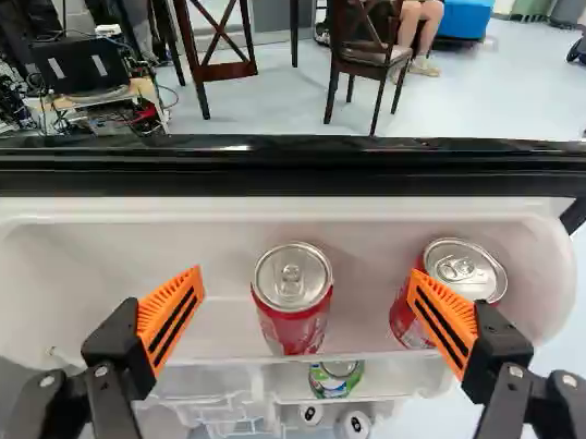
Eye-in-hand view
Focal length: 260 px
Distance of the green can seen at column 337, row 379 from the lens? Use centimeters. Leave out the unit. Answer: 29.2
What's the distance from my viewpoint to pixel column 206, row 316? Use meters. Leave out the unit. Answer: 0.245
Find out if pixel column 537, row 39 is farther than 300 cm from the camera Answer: yes
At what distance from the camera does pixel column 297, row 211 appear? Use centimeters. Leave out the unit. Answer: 16.4
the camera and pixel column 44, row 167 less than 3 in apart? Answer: no
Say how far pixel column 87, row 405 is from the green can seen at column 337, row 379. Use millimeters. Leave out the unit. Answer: 251
